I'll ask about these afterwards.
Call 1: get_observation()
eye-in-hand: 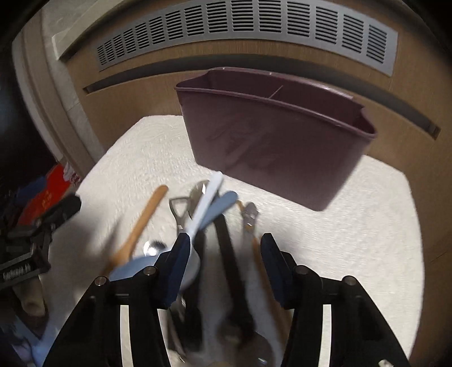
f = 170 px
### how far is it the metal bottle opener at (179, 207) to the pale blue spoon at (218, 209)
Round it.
The estimated distance from the pale blue spoon at (218, 209) to the metal bottle opener at (179, 207) is 2 in.

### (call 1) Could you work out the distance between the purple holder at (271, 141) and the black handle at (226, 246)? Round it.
Going straight from the purple holder at (271, 141) to the black handle at (226, 246) covers 4 in.

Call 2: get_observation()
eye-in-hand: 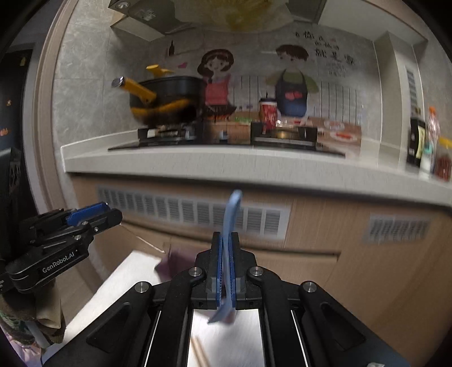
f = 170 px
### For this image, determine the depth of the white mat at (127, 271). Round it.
The white mat at (127, 271) sits 17 in from the camera.

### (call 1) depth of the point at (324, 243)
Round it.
The depth of the point at (324, 243) is 6 in.

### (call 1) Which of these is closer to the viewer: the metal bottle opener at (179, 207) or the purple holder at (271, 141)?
From the camera's viewpoint, the closer of the metal bottle opener at (179, 207) and the purple holder at (271, 141) is the purple holder.

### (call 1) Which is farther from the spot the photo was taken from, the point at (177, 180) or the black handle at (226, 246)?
Checking the point at (177, 180) against the black handle at (226, 246), the farther from the camera turns out to be the point at (177, 180).

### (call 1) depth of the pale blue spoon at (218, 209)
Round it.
The image puts the pale blue spoon at (218, 209) at a depth of 7 in.

